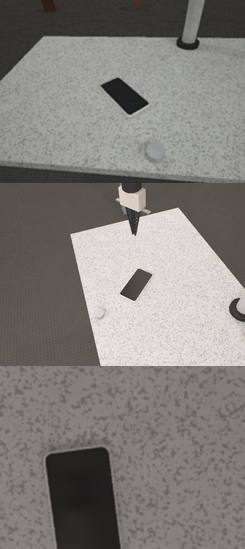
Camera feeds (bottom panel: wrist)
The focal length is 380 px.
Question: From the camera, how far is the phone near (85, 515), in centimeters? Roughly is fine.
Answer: 42 cm

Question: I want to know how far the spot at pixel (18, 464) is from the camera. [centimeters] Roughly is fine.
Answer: 42 cm

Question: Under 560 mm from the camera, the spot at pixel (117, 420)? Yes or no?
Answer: yes

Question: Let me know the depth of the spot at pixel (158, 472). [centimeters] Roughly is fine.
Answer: 44 cm

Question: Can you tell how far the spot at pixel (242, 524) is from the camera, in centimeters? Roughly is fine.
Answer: 44 cm

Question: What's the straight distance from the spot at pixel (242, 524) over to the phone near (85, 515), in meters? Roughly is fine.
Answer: 0.18 m

